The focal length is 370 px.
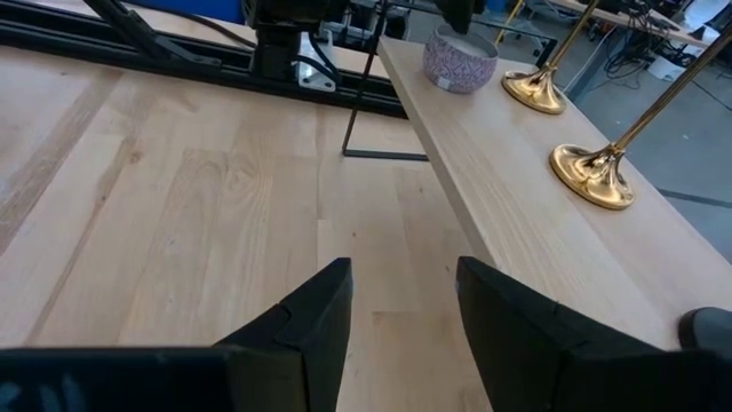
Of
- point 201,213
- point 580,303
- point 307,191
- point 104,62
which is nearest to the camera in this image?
point 580,303

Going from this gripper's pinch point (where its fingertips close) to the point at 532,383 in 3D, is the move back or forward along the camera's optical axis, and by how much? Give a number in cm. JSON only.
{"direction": "back", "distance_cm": 4.3}

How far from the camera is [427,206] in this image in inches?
16.93

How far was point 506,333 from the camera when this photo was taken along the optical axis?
0.248 feet

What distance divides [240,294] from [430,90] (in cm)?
22.8

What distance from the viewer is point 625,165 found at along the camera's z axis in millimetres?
313

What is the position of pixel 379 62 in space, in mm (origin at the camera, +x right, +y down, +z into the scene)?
(19, -237, 602)

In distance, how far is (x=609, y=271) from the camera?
0.214 metres

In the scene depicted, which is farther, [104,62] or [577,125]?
[104,62]

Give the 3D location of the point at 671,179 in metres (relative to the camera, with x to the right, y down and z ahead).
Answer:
(2.096, -0.198, 2.516)

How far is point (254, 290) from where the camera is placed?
12.02 inches

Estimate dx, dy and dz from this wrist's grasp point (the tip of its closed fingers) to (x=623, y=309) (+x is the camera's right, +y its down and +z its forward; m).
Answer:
(0.127, 0.036, 0.088)

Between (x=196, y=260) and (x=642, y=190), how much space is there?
14.48 inches

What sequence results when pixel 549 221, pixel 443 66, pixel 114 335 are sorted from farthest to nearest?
pixel 443 66 > pixel 114 335 > pixel 549 221

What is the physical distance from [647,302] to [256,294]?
267 millimetres

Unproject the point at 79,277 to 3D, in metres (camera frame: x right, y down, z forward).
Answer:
(-0.215, 0.052, 0.273)

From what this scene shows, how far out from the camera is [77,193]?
0.318m

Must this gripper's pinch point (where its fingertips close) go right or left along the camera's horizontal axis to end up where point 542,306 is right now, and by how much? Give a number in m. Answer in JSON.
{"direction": "right", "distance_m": 0.024}

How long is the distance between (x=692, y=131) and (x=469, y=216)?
415.2cm

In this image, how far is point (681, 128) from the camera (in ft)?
10.386

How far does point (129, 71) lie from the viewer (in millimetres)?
447

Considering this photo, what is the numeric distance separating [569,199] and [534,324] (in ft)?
0.722

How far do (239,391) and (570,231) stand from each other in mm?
238

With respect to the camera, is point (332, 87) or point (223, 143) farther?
point (332, 87)

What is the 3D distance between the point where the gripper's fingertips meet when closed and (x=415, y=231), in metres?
0.292

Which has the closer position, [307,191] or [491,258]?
[491,258]

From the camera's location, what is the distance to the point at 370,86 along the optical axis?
21.41 inches
